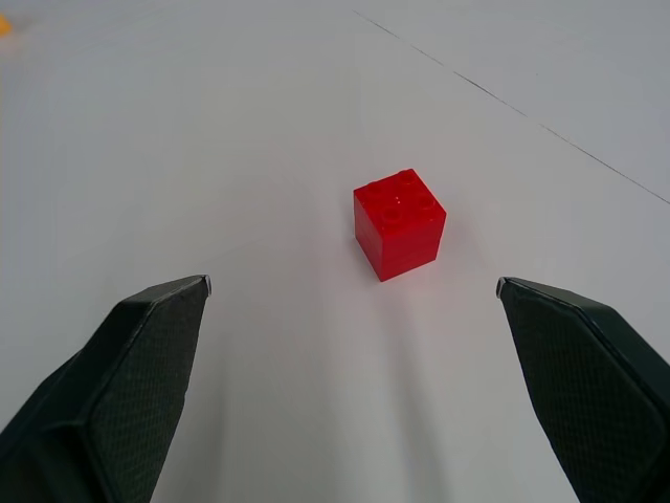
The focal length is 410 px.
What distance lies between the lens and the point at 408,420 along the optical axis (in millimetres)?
160

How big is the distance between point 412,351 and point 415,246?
46mm

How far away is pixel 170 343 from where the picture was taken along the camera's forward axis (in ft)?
0.257

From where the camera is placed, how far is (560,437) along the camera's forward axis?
0.248 ft

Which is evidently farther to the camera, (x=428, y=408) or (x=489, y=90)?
(x=489, y=90)

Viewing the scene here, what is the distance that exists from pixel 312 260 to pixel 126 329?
0.484 ft

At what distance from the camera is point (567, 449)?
7.3 cm

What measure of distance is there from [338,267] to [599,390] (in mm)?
148

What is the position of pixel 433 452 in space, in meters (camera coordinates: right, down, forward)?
(0.038, 0.074, 0.151)

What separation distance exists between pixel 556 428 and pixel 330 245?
15.0cm

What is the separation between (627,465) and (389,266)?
0.434 ft

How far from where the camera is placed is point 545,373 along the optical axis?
8.0 centimetres

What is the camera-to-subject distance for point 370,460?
153 mm

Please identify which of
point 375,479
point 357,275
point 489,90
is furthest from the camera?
point 489,90

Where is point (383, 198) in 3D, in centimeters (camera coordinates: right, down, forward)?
(2.3, -2.3, 18.1)

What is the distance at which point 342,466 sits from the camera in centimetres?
15.3

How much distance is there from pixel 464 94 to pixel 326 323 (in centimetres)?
19.3

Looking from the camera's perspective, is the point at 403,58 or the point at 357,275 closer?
the point at 357,275

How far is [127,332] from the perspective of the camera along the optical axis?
0.217 ft

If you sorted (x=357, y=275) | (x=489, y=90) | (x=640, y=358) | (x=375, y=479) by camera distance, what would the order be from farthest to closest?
(x=489, y=90) > (x=357, y=275) > (x=375, y=479) > (x=640, y=358)

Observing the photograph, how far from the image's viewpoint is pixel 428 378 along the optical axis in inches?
6.64

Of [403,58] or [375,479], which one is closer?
[375,479]

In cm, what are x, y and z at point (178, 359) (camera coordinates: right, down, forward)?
(-3.0, 2.2, 8.3)
